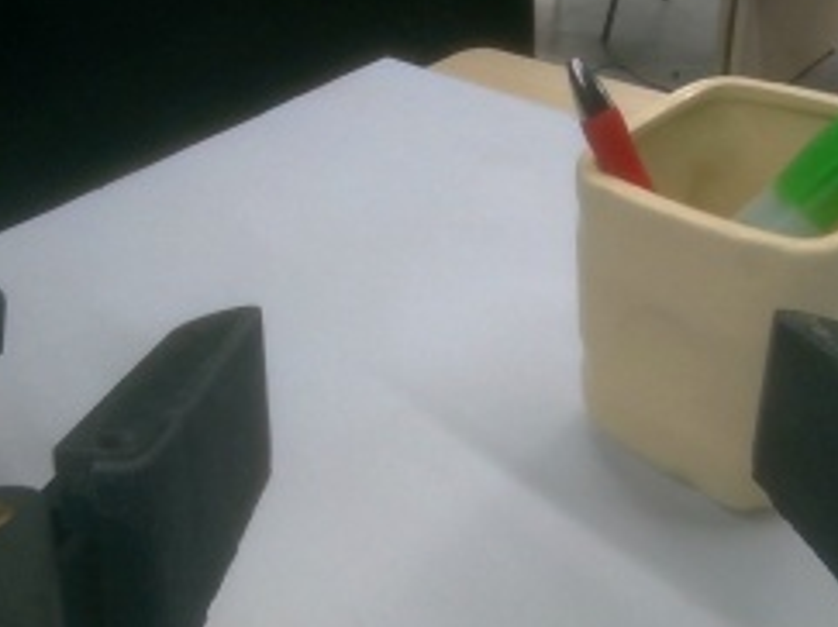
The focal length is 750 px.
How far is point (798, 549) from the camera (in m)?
0.236
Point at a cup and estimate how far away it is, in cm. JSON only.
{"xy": [691, 277], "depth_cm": 19.8}
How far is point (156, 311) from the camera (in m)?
0.375
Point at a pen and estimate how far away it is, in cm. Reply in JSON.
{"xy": [608, 139], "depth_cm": 20.7}
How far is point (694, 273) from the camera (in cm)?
19.6
